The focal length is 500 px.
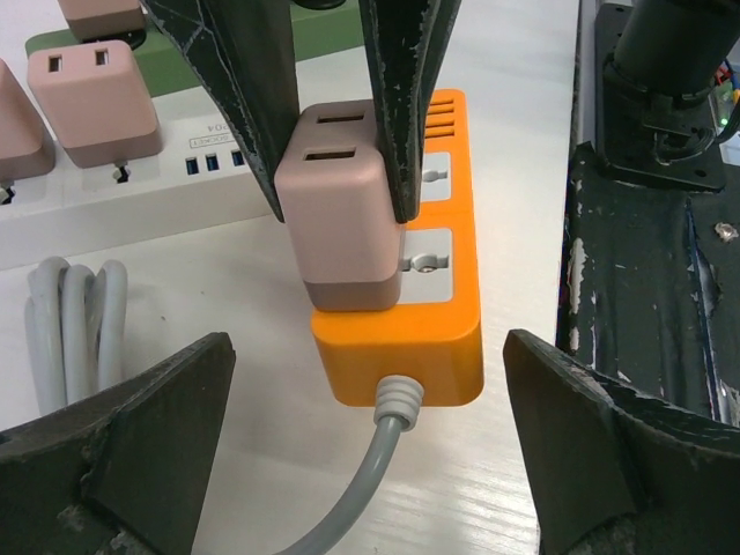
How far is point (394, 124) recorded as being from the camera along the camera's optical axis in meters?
0.109

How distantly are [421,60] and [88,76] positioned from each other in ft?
0.546

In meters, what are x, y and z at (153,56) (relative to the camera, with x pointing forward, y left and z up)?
(0.296, 0.128, 0.131)

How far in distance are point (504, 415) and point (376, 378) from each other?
0.085 m

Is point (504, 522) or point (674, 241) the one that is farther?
point (674, 241)

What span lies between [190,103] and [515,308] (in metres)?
0.232

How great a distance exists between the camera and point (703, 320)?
230 millimetres

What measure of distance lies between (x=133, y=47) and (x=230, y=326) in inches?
7.43

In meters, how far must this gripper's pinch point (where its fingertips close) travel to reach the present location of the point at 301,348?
0.075

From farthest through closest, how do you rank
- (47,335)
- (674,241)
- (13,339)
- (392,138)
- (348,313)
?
1. (674,241)
2. (13,339)
3. (47,335)
4. (348,313)
5. (392,138)

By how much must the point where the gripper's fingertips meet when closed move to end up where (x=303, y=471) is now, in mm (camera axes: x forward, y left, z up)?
(39, 25, -54)

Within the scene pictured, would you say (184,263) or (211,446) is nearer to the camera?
(211,446)

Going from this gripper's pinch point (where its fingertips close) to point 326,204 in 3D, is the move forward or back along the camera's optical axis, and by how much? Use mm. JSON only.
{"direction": "back", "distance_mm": 33}

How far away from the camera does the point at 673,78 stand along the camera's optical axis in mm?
300

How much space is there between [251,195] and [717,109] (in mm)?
304

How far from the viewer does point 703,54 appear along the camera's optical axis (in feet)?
0.939

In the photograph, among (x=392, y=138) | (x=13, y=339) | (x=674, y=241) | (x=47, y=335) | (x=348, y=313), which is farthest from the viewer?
(x=674, y=241)

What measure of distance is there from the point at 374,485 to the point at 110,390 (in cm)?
6.9

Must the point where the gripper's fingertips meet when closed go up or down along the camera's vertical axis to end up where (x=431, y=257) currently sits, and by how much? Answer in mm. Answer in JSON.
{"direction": "up", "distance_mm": 25}

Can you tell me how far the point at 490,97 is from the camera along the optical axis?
329 millimetres

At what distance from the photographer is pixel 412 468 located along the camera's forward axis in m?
0.190

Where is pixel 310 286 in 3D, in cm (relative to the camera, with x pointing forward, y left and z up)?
(13.5, 1.6, -0.2)

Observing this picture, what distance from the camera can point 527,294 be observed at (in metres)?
0.239

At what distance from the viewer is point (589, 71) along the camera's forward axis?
347 mm

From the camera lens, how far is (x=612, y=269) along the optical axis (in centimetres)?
24.8

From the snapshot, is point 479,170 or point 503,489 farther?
point 479,170

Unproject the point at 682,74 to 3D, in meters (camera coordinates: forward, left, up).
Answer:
(0.297, -0.189, 0.122)
